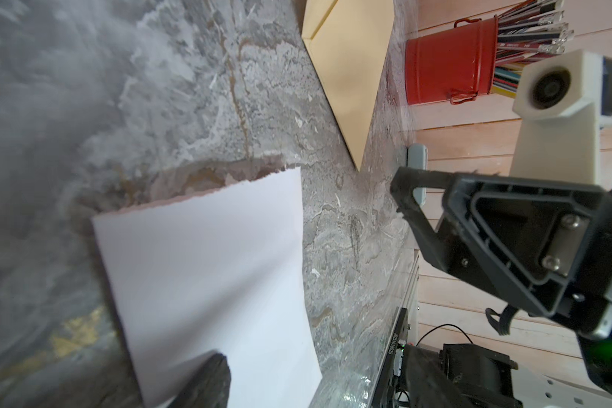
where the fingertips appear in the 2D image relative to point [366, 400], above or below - above
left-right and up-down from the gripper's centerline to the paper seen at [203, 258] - left by 4.0 centimetres and up by 3.7 centimetres
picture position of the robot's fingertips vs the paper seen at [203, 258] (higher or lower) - lower
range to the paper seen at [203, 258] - 8.7 centimetres
